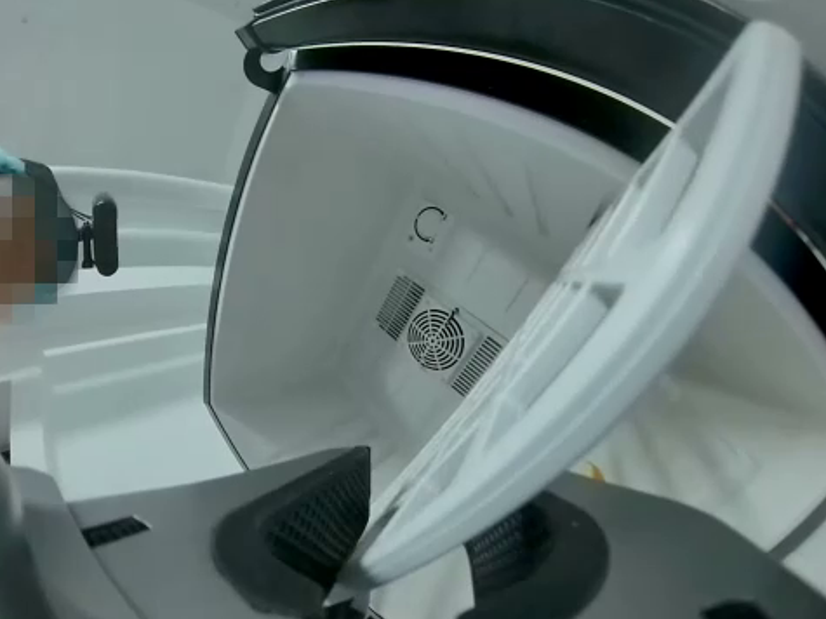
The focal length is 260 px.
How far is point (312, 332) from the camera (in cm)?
35.5
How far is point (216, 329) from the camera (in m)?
0.238
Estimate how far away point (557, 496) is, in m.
0.063
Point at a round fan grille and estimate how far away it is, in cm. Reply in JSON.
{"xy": [435, 334], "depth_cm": 34.1}
